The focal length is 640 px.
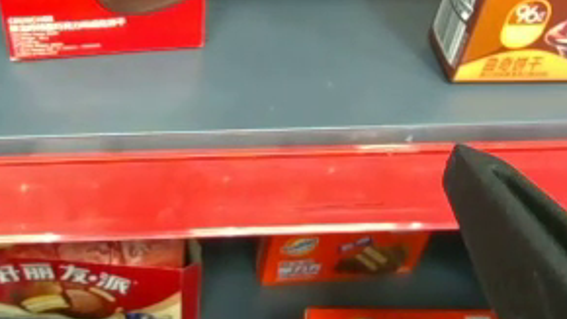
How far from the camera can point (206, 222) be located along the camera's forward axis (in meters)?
0.28

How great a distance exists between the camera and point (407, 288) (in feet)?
2.35

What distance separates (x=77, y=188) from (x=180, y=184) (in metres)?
0.04

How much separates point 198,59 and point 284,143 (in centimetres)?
6.3

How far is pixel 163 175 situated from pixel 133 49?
2.83 inches

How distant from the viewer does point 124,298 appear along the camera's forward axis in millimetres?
596

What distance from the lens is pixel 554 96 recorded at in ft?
1.05

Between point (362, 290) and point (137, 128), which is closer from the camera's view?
point (137, 128)

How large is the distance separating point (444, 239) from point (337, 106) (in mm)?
503

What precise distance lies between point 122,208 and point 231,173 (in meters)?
0.05

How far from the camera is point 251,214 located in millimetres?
288

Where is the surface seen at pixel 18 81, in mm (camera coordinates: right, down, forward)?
(-123, -37, 282)

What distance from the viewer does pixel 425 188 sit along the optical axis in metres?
0.30

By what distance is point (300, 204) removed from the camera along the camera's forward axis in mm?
291

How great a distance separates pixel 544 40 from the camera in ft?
1.01

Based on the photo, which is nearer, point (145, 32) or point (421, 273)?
point (145, 32)

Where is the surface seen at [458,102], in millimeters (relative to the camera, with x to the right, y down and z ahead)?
(76, -25, 308)

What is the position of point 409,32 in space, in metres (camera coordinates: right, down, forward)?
(0.062, -0.065, 0.347)

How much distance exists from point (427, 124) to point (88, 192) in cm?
15.1

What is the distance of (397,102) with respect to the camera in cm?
30.3
